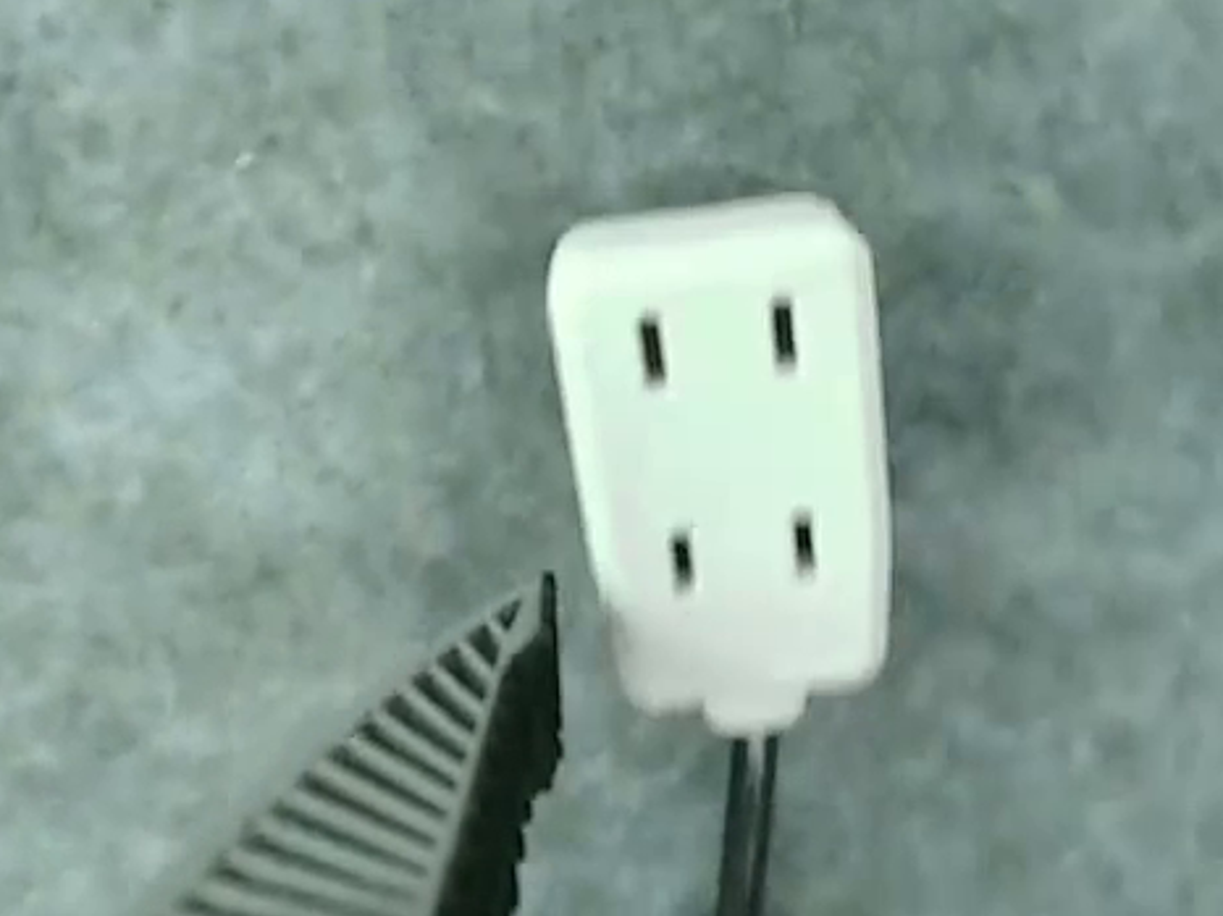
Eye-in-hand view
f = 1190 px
A ruler laid along the outlet block would read about 4.9 centimetres.
To grasp the outlet block, the gripper must open about 2.7 centimetres.
